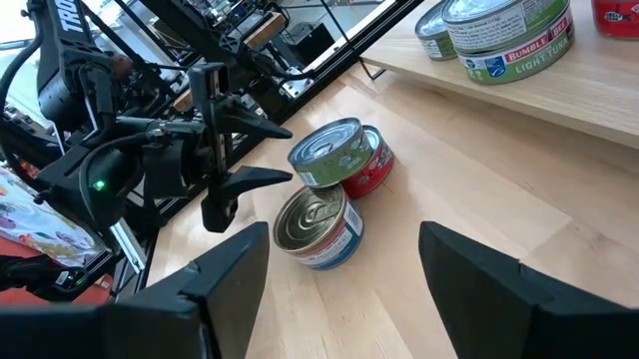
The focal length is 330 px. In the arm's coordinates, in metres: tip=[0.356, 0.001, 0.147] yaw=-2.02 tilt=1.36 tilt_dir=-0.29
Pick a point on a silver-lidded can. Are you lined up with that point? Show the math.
Silver-lidded can: at (318, 228)
Going straight down, the gripper lands: below the image
Offset right in the image ≈ -0.088 m
Offset up in the image ≈ 0.139 m
Image right, in the arm's axes = (cos(yaw), sin(yaw)) = (cos(-2.02), sin(-2.02)) = (-0.434, -0.901)
Image up, in the arm's axes = (-sin(yaw), cos(yaw)) = (0.901, -0.434)
Move = offset right × image right + offset up × image up = -0.088 × (-0.434, -0.901) + 0.139 × (0.901, -0.434) = (0.163, 0.019) m
Goal = tip + move = (0.356, 0.001) + (0.163, 0.019) = (0.519, 0.020) m
Length of the move = √(0.163² + 0.019²) = 0.164 m
Lined up (within 0.02 m)? 0.164 ≥ 0.02, so no
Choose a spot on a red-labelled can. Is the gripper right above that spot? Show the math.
Red-labelled can: at (617, 18)
Going straight down, the gripper lands: below the image
Offset right in the image ≈ 0.180 m
Offset up in the image ≈ 0.168 m
Image right, in the arm's axes = (cos(yaw), sin(yaw)) = (cos(-2.02), sin(-2.02)) = (-0.434, -0.901)
Image up, in the arm's axes = (-sin(yaw), cos(yaw)) = (0.901, -0.434)
Move = offset right × image right + offset up × image up = 0.180 × (-0.434, -0.901) + 0.168 × (0.901, -0.434) = (0.073, -0.235) m
Goal = tip + move = (0.356, 0.001) + (0.073, -0.235) = (0.429, -0.234) m
Length of the move = √(0.073² + (-0.235)²) = 0.246 m
Lined up (within 0.02 m)? 0.246 ≥ 0.02, so no
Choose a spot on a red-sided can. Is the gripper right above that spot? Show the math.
Red-sided can: at (362, 182)
Going straight down, the gripper lands: below the image
Offset right in the image ≈ -0.045 m
Offset up in the image ≈ 0.197 m
Image right, in the arm's axes = (cos(yaw), sin(yaw)) = (cos(-2.02), sin(-2.02)) = (-0.434, -0.901)
Image up, in the arm's axes = (-sin(yaw), cos(yaw)) = (0.901, -0.434)
Move = offset right × image right + offset up × image up = -0.045 × (-0.434, -0.901) + 0.197 × (0.901, -0.434) = (0.197, -0.045) m
Goal = tip + move = (0.356, 0.001) + (0.197, -0.045) = (0.553, -0.044) m
Length of the move = √(0.197² + (-0.045)²) = 0.202 m
Lined up (within 0.02 m)? 0.202 ≥ 0.02, so no
